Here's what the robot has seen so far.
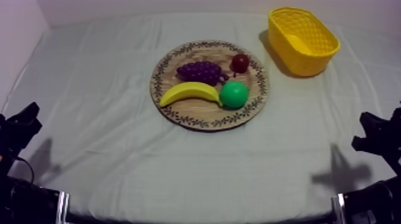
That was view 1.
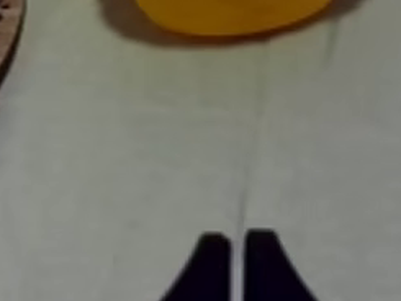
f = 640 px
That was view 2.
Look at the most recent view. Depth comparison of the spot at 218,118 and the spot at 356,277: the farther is the spot at 218,118.
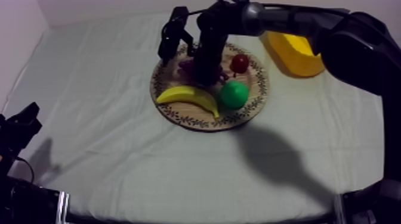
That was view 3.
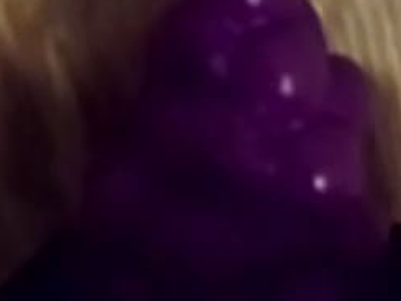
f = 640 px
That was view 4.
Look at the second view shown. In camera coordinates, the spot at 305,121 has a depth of 33.6 centimetres.
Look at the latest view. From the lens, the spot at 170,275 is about 10.5 centimetres away.
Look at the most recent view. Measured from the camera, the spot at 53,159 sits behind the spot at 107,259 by 2.2 centimetres.
